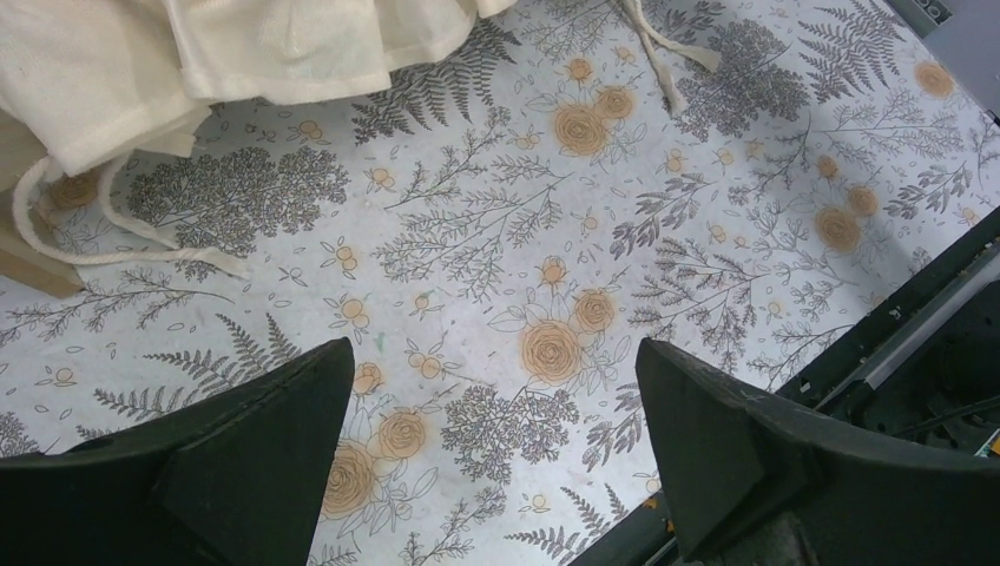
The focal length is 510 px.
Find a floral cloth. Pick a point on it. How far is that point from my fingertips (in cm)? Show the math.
Where the fingertips would meet: pixel (494, 352), depth ~ 14.9 cm
Floral cloth: pixel (484, 218), depth ~ 34.8 cm
Forward = object depth - fingertip depth = 34.8 - 14.9 = 19.9 cm
Right of the fingertips ~ -1.0 cm
Down from the fingertips ~ -6.6 cm
Distance = sqrt(forward**2 + right**2 + down**2) = sqrt(19.9**2 + (-1.0)**2 + (-6.6)**2) = 21.0 cm
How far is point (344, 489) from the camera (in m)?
0.283
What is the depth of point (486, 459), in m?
0.302
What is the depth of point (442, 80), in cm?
37.5
